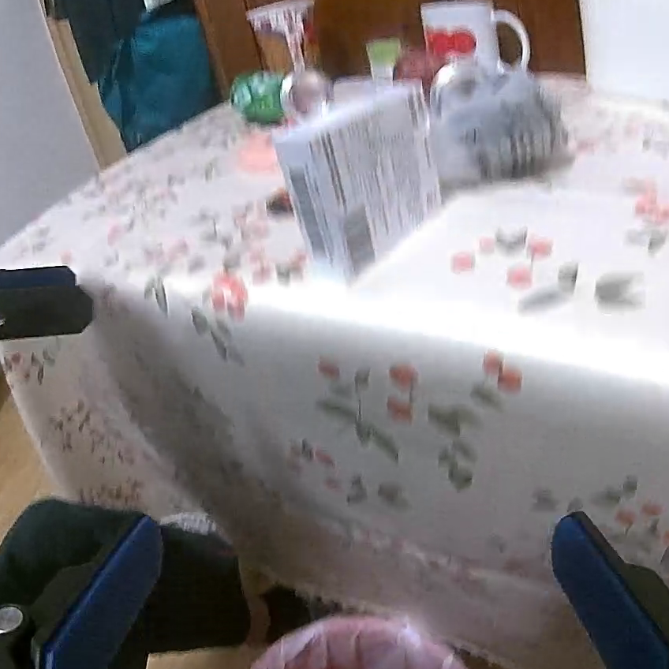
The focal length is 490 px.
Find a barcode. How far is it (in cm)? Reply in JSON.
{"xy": [356, 227], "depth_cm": 20.9}
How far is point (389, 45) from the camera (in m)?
0.516
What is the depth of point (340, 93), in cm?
53.4
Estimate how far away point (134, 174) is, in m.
0.459
